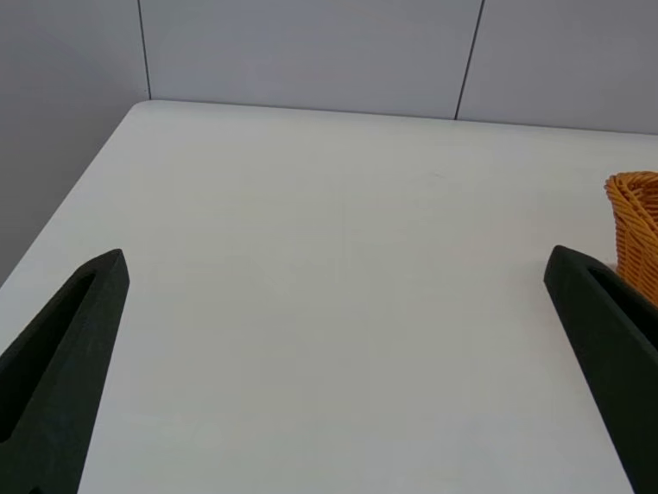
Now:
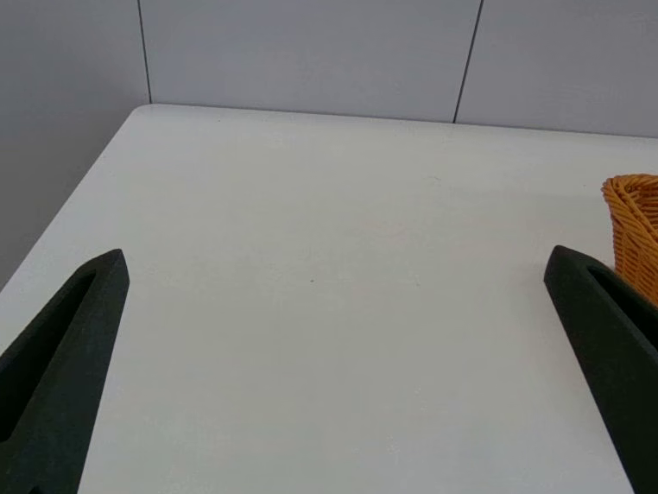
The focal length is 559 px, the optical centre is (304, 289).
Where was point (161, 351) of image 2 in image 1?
[161, 349]
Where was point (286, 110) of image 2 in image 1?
[286, 106]
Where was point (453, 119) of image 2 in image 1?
[455, 116]
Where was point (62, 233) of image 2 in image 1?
[61, 231]
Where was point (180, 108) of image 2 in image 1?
[180, 104]
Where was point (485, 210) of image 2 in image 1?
[487, 207]
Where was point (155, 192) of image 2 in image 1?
[154, 189]
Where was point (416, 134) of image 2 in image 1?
[417, 131]
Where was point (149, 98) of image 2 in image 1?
[149, 95]
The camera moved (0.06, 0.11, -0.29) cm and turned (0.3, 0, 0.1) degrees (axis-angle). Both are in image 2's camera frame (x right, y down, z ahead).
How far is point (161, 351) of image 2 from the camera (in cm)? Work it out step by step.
Match in image 1: (161, 349)
Lens distortion: small
With the camera's turn undone = (161, 349) rotated by (-0.3, 0, -0.1) degrees = (161, 352)
Parallax in y = 352 - 351 = 1 px, too small to triangulate
Depth by eye ≈ 37.9 cm
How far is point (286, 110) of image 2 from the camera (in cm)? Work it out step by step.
Match in image 1: (286, 106)
Lens distortion: small
With the camera's turn undone = (286, 106) rotated by (-0.3, 0, -0.1) degrees = (286, 109)
Parallax in y = 109 - 110 = -1 px, too small to triangulate
Depth by eye ≈ 69.2 cm
